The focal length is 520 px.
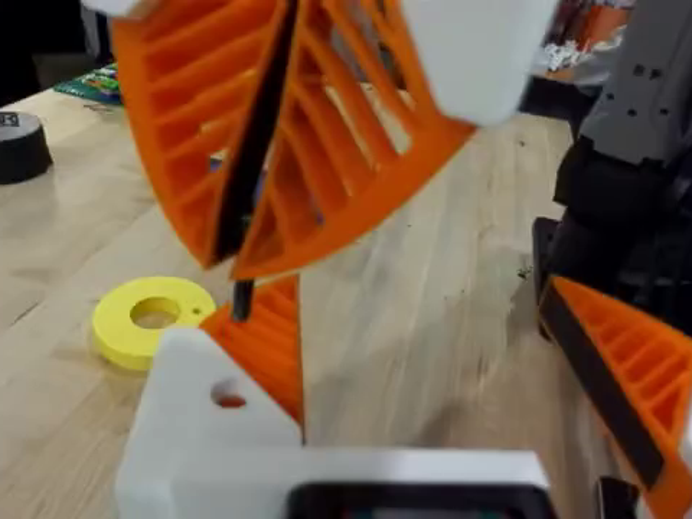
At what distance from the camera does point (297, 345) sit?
0.442 feet

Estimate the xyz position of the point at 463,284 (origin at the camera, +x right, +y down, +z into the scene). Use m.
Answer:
(0.107, 0.023, 0.494)

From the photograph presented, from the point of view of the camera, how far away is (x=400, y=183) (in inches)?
4.57

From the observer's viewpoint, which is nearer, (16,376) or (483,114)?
(483,114)

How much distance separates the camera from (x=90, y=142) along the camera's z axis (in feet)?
2.074

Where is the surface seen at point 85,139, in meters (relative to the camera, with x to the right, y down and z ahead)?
(-0.328, -0.152, 0.638)

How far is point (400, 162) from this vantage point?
0.114 m

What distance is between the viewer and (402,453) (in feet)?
0.292

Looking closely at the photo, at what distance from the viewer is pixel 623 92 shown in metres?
0.386

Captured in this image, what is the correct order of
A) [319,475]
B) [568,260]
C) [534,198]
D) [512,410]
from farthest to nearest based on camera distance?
[534,198] > [568,260] > [512,410] > [319,475]

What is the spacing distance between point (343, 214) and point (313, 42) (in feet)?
0.123

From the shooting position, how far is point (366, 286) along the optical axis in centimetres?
47.1

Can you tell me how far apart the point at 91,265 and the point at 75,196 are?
4.98 inches

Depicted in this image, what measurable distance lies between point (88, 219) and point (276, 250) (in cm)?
43.6

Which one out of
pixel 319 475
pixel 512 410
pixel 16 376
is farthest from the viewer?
pixel 512 410

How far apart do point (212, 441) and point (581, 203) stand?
398 millimetres

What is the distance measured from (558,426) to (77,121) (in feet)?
2.179

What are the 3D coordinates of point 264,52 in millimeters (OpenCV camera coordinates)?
(-19, -47, 118)

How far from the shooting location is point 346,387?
1.217 feet

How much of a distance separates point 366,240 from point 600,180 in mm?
210

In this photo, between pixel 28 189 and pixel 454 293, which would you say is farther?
pixel 28 189

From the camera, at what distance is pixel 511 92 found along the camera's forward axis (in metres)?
0.101

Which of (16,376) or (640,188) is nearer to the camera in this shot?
(16,376)
